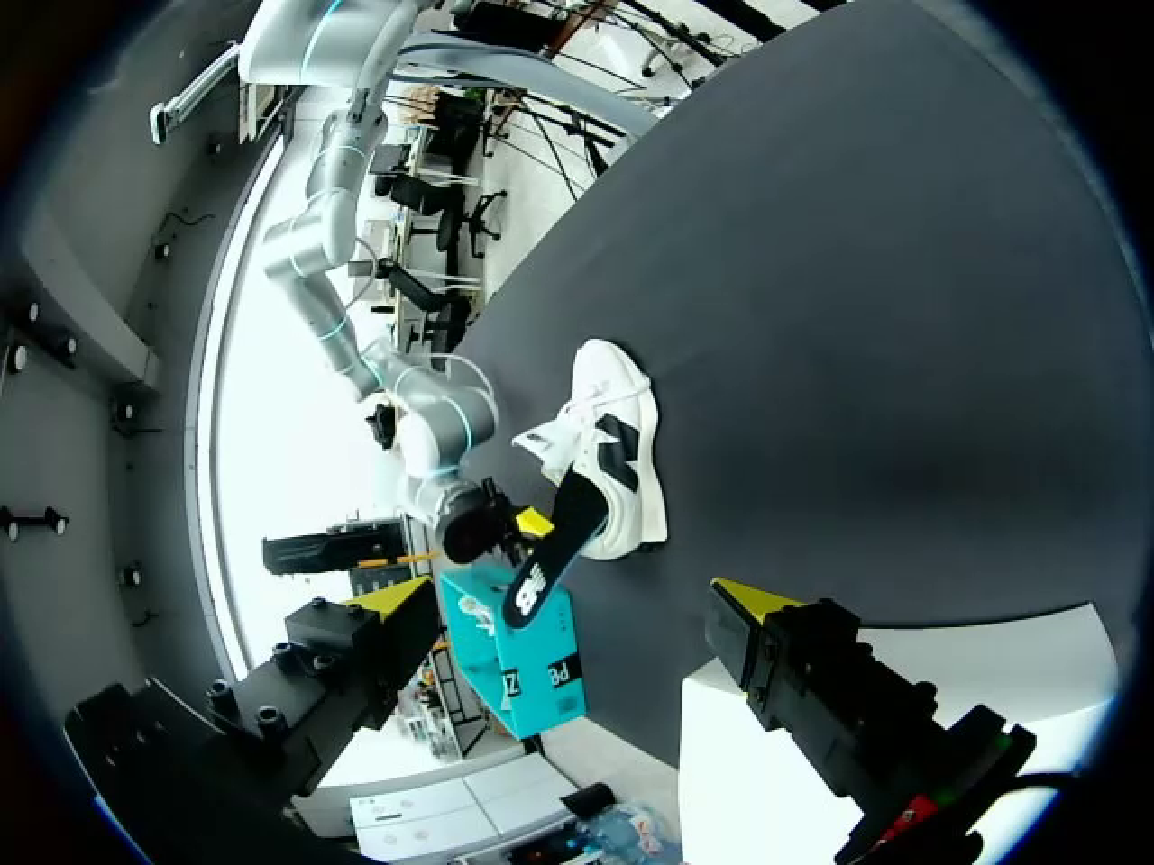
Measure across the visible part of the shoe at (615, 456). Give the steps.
True size ≈ 27.9 cm
Edge pixels: (597, 338), (630, 552)
Size in the image = sqrt((630 - 597)^2 + (552 - 338)^2) = 217 px
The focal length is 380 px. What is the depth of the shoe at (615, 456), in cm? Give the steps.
Distance = focal length * true size / size in the image = 380 * 27.9 / 217 = 48.9 cm
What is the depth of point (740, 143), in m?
0.314
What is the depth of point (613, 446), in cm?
44.8
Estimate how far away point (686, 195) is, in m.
0.396
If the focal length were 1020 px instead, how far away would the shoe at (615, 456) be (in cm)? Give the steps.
Distance = focal length * true size / size in the image = 1020 * 27.9 / 217 = 131.1 cm
